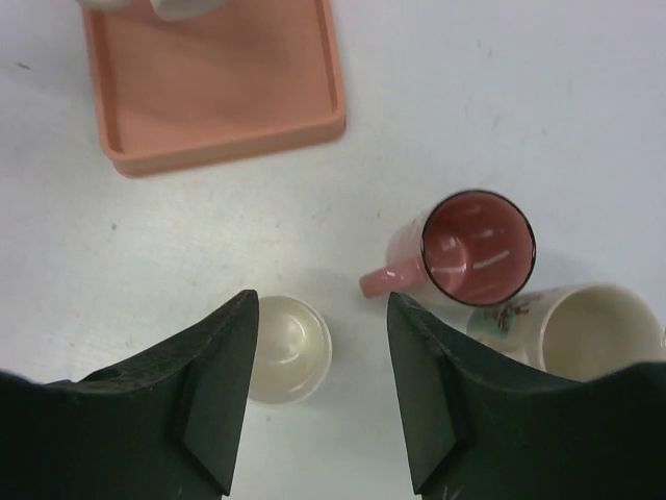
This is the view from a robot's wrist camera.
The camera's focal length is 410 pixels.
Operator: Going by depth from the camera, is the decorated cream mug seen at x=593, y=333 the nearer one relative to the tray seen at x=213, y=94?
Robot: yes
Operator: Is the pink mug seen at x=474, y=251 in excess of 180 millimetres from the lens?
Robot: yes
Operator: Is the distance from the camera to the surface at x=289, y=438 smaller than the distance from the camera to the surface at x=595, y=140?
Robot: yes
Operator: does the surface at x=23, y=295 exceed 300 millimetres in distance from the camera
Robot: yes
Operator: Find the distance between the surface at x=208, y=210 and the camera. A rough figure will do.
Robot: 396 millimetres
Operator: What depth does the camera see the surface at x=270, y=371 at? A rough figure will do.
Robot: 382 millimetres
